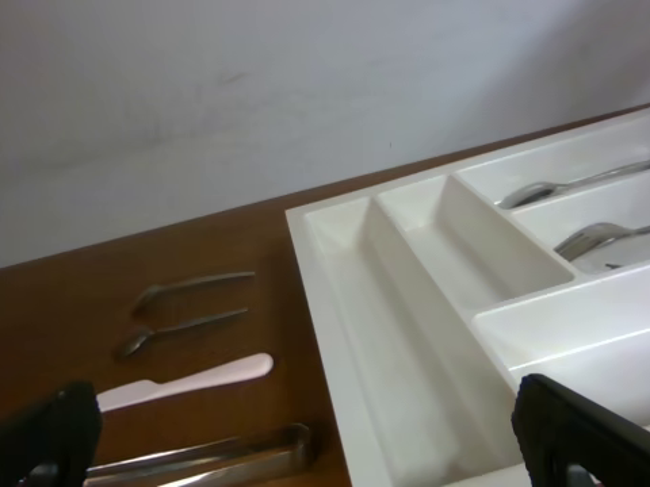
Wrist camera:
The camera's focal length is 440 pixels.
Prompt: Would shifting the gripper to the right, as the camera sees it, shrink its sideways misalignment with the metal utensil at 599,234?
A: yes
B: no
Response: A

Prompt: Would choosing the metal utensil at 599,234 be an error if the request was for whichever of the metal utensil at 599,234 and the pale plastic utensil at 249,367 is further left in the image?
A: yes
B: no
Response: A

Prompt: To find the tray at 454,309 in a copy of this photo rotated 180 degrees, should you look on the left or right?
A: right
B: left
Response: B

